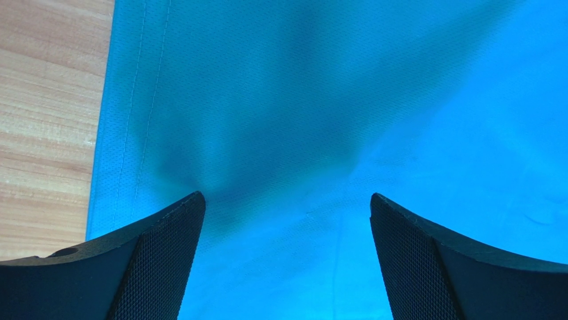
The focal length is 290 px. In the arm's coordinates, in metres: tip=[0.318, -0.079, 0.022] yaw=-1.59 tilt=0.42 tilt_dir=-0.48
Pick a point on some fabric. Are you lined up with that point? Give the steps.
Fabric: at (293, 106)
Where the gripper would land: (281, 182)
Error right in the image ~ 0.005 m
Error up in the image ~ 0.045 m
Image right, in the arm's axes = (cos(yaw), sin(yaw)) = (cos(-1.59), sin(-1.59)) = (-0.019, -1.000)
Image up, in the arm's axes = (-sin(yaw), cos(yaw)) = (1.000, -0.019)
Move = error right * image right + error up * image up = 0.005 * (-0.019, -1.000) + 0.045 * (1.000, -0.019) = (0.045, -0.006) m
Target = tip + move = (0.318, -0.079) + (0.045, -0.006) = (0.363, -0.085) m
Distance to move = sqrt(0.045**2 + (-0.006)**2) = 0.045 m
Lined up (within 0.02 m)? 0.045 >= 0.02, so no
